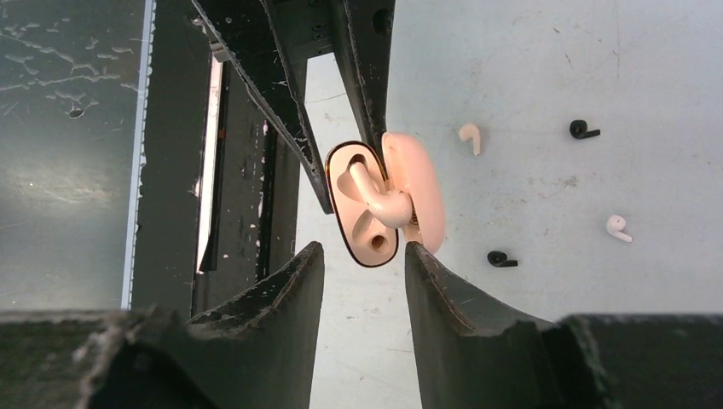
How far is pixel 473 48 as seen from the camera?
363 mm

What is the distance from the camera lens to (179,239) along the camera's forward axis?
0.352m

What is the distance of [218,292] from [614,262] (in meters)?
0.385

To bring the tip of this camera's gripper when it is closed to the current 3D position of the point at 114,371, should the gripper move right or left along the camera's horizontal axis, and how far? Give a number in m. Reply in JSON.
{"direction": "left", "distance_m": 0.021}

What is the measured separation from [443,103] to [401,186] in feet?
0.822

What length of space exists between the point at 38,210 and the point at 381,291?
34.2 centimetres

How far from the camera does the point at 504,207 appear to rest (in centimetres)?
35.7

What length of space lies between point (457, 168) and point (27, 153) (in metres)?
0.419

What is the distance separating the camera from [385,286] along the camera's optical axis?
354 mm

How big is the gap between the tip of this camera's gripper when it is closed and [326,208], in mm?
32

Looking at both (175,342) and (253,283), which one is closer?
(175,342)

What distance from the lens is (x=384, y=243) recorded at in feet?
0.506

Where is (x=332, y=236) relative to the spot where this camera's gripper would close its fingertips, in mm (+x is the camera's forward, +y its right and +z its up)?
(206, -31, -13)

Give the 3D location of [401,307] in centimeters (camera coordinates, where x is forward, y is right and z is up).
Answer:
(35.3, 3.5, -9.8)

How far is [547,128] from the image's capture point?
360mm

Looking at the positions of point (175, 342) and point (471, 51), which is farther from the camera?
point (471, 51)

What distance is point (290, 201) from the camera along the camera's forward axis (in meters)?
0.360

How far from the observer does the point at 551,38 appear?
1.194 ft

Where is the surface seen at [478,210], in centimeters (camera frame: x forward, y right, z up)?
(35.7, 11.1, -0.6)

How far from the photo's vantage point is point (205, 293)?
35.0 cm

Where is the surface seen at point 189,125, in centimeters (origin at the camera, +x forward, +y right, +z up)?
(35.8, -17.1, 7.8)

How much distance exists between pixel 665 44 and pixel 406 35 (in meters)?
0.261

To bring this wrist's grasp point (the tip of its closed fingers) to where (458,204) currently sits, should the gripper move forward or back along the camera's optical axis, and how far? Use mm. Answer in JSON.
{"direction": "forward", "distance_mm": 208}

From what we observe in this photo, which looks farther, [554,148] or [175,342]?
[554,148]

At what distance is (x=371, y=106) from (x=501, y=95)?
26.3 centimetres
